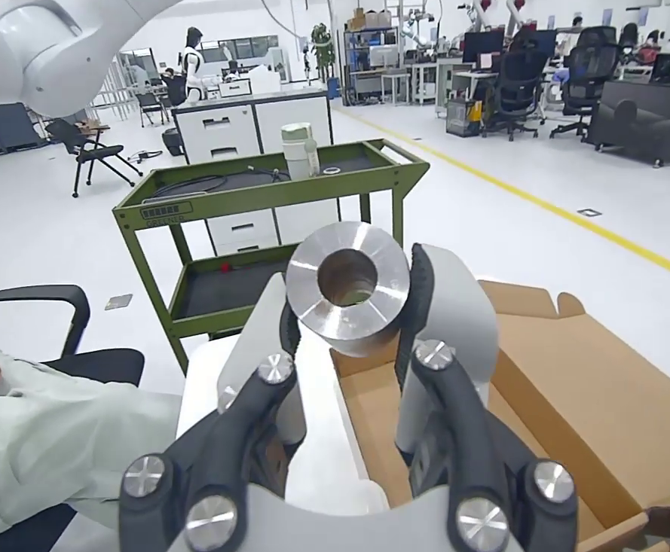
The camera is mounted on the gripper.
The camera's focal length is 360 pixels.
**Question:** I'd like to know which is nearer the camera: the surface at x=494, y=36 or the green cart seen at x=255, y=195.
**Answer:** The green cart seen at x=255, y=195, I think.

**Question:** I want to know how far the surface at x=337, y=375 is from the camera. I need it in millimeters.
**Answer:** Depth: 543 mm.

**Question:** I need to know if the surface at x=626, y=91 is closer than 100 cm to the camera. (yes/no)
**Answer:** no

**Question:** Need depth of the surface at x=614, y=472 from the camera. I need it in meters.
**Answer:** It's 0.302 m away.

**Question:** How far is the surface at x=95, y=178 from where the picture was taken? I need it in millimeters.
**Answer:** The camera is 4064 mm from the surface at x=95, y=178.

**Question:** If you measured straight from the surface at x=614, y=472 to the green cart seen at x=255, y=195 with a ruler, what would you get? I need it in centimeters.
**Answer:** Just about 78.1 cm.

